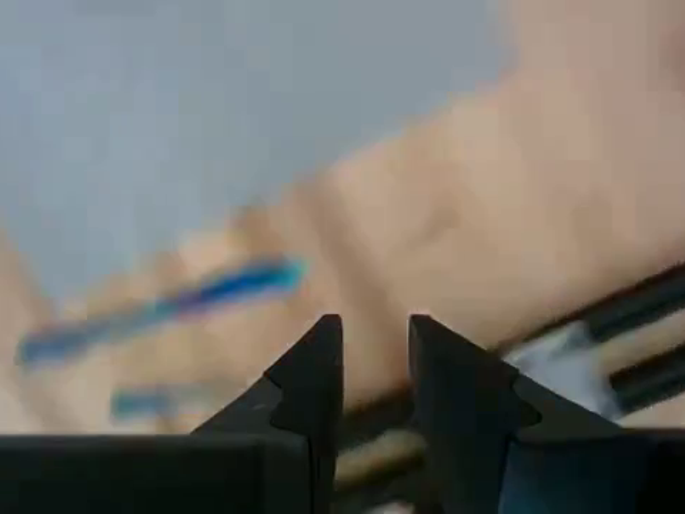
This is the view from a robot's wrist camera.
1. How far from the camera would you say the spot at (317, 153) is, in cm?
30.3 centimeters.
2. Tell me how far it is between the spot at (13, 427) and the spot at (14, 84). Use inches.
10.3 inches.
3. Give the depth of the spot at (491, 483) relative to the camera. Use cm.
6.5 centimeters.
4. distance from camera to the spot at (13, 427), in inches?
14.2 inches.
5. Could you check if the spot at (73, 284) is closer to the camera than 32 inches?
Yep.
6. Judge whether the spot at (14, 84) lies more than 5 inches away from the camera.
Yep.
